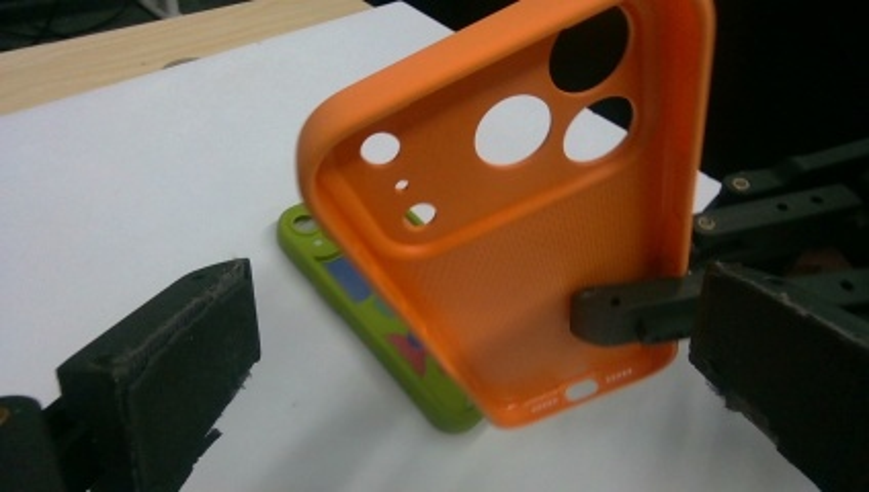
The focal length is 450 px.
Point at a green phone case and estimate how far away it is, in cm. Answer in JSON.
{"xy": [445, 404], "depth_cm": 19.6}
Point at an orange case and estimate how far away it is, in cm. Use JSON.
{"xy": [550, 226], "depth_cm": 11.0}
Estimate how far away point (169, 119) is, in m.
0.28
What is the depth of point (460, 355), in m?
0.14
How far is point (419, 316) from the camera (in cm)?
11.7
